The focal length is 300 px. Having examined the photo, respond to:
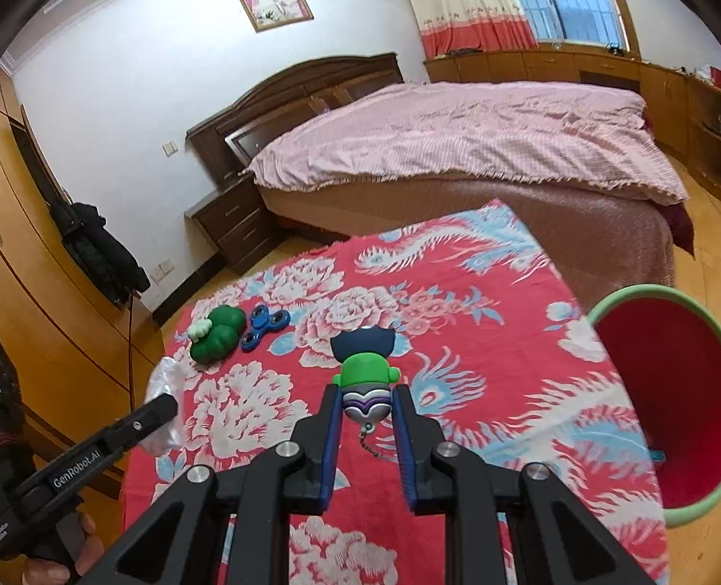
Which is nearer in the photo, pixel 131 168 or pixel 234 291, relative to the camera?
pixel 234 291

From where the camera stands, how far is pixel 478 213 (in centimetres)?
37.9

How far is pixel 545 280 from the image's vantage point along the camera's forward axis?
25.5cm

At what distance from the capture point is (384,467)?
0.187 meters

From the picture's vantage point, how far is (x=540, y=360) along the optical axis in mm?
200

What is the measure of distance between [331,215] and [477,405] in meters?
1.193

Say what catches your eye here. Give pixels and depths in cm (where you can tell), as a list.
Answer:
- pink cover (461, 136): 77.3 cm
- short bead chain (369, 448)

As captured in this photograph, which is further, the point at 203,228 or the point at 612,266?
the point at 203,228

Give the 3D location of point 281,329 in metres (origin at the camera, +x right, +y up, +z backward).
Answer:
(-0.095, -0.043, -0.348)

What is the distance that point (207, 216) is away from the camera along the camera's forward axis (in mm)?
1531

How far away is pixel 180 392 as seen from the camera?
0.597ft

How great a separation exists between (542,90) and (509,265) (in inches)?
66.63

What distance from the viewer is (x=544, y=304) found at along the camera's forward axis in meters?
0.236

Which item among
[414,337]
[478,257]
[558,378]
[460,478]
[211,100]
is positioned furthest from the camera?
[211,100]

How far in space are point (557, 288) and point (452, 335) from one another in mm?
117

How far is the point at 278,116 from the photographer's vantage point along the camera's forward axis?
1828 millimetres

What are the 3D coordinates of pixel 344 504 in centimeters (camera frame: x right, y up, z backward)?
(-1.2, -15.0, -17.4)

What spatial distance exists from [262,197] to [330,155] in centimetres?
66.8
